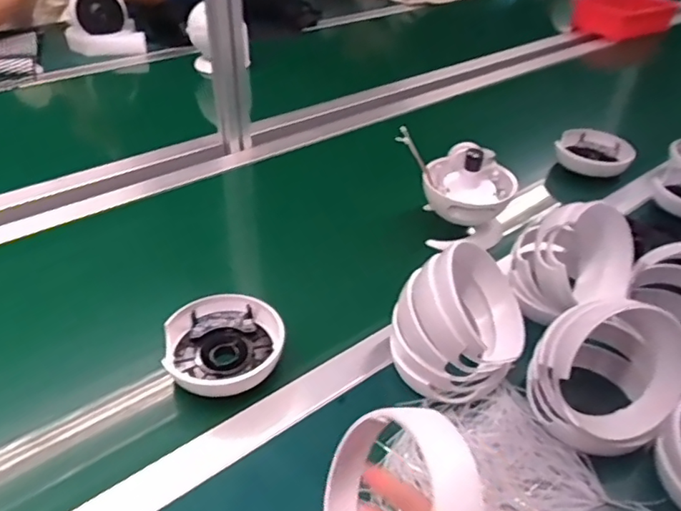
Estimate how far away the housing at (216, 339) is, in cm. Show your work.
Opposite edges: (165, 343), (284, 343)
True span ≈ 11.9 cm
Span in the image = 284 − 165 = 119 px
Focal length ≈ 550 px
Depth = focal length × true span ÷ span in the image = 550 × 11.9 ÷ 119 = 55.0 cm
